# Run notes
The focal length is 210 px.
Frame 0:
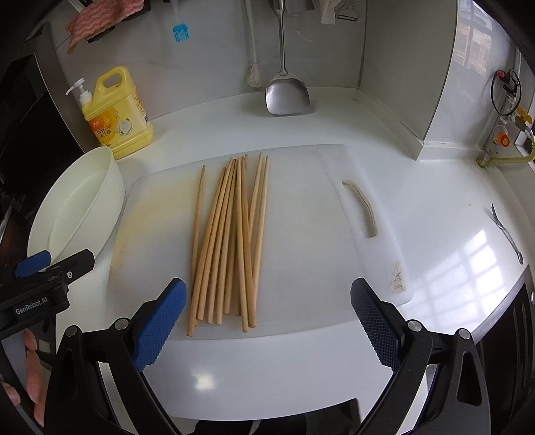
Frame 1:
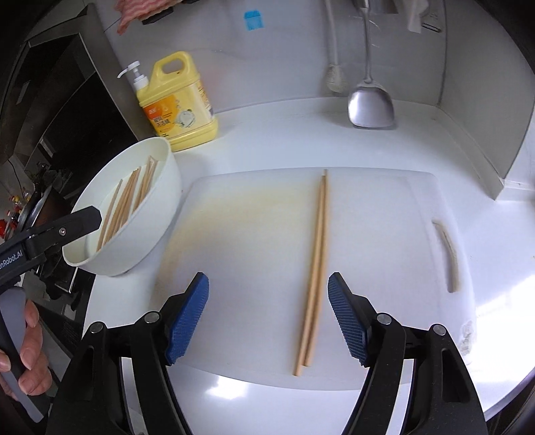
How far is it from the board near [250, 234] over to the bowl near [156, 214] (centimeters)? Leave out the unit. 13.6
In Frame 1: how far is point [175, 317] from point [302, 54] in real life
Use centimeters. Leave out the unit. 45.9
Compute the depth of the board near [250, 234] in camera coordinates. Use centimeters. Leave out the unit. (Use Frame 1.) 24.5
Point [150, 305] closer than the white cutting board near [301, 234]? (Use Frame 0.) Yes.
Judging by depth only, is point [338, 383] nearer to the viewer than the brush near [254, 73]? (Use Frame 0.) Yes.
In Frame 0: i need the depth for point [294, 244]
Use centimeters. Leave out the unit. 23.4
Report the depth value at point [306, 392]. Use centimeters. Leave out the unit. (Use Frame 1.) 13.5
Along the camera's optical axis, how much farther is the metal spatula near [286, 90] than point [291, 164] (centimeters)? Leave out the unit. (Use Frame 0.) 5.6
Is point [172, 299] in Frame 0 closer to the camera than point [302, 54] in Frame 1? Yes.
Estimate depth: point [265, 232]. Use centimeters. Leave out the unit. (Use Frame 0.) 24.3
